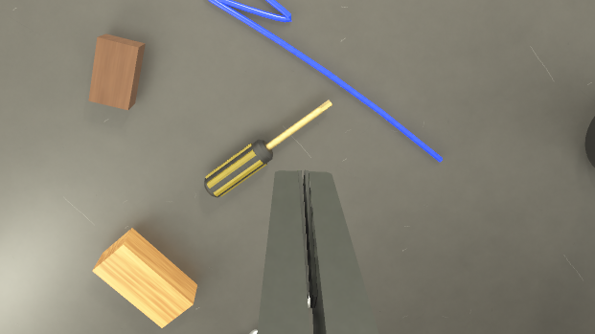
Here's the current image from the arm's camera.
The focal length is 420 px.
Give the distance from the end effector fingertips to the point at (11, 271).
44.3 centimetres from the fingertips.

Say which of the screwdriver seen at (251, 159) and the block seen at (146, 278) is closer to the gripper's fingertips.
Pretty sure it's the screwdriver.

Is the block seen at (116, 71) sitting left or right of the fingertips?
For the block seen at (116, 71), it's left.

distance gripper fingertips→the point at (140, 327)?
42.9 centimetres in a straight line.

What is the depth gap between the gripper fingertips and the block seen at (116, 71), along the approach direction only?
The block seen at (116, 71) is 20.8 centimetres ahead.

